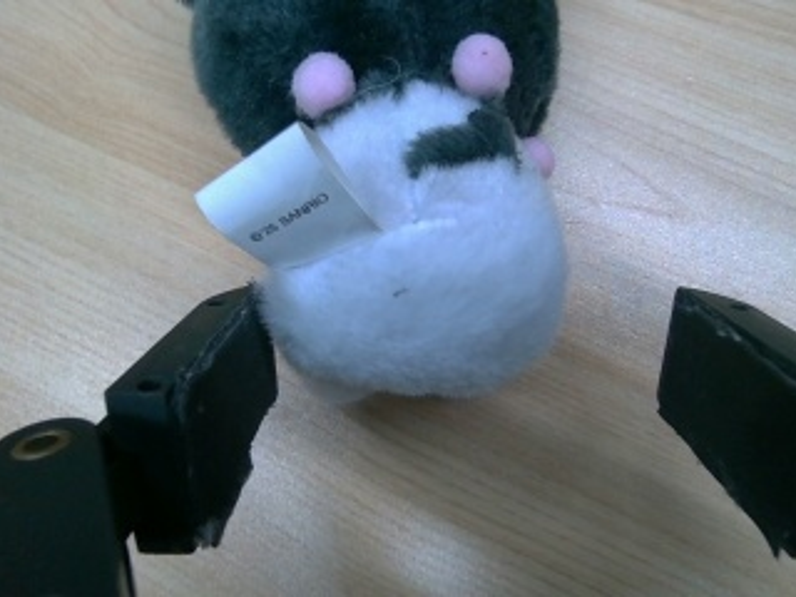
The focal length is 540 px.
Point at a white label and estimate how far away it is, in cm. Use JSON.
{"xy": [282, 205], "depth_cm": 6.9}
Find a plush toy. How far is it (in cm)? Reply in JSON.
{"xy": [416, 317], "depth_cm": 7.7}
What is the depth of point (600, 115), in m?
0.131
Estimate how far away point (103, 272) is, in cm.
13.5
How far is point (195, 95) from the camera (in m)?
0.142
